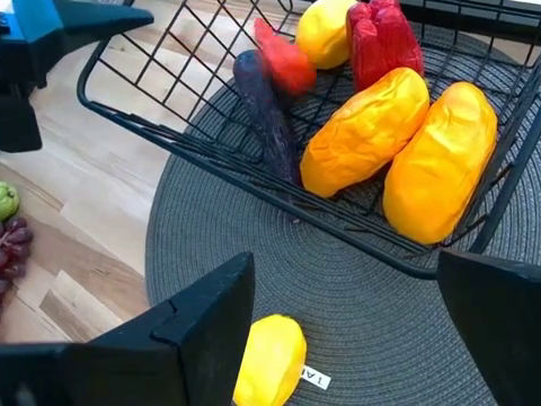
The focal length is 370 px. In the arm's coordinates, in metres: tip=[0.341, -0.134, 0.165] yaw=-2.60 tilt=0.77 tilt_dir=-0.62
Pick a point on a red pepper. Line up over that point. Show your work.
Red pepper: at (383, 44)
Spot straight below the gripper: (416, 302)
Error right in the picture: about 0.000 m
Error up in the picture: about 0.172 m
Picture right, in the arm's axes = (cos(yaw), sin(yaw)) = (cos(-2.60), sin(-2.60)) = (-0.857, -0.516)
Picture up, in the arm's axes = (-sin(yaw), cos(yaw)) = (0.516, -0.857)
Move = error right * picture right + error up * picture up = 0.000 * (-0.857, -0.516) + 0.172 * (0.516, -0.857) = (0.089, -0.147) m
New position = tip + move = (0.341, -0.134) + (0.089, -0.147) = (0.430, -0.281) m
Length of the move = sqrt(0.089^2 + (-0.147)^2) = 0.172 m
Lined up before moving (within 0.02 m)? 0.172 >= 0.02, so no
